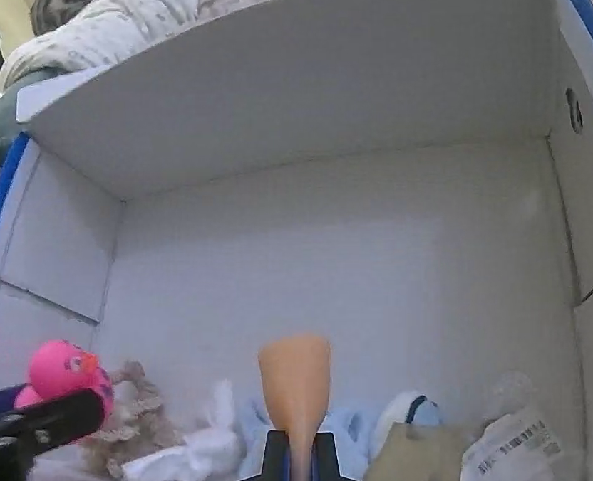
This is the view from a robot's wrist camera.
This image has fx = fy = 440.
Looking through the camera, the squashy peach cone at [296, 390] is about 0.12 m away.
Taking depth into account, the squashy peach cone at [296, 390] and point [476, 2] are 0.18 m apart.
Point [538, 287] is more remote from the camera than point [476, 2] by 0.03 m.
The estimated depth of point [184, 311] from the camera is 0.28 m.
